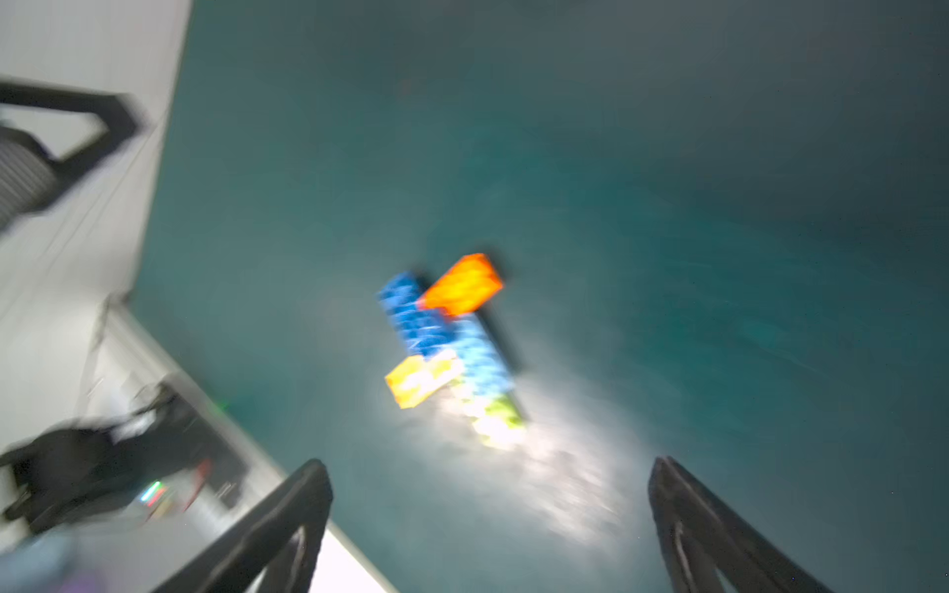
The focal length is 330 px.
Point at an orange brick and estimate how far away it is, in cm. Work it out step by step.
Position in the image: (469, 282)
Endpoints: (441, 308), (491, 265)
Span in pixels = sqrt((491 - 441)^2 + (308 - 265)^2) = 66 px
Real span ≈ 5.5 cm
Depth = focal length * real span / span in pixels = 330 * 5.5 / 66 = 27.5 cm
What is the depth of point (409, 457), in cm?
31.8
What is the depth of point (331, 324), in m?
0.36
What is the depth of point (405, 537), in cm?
31.7
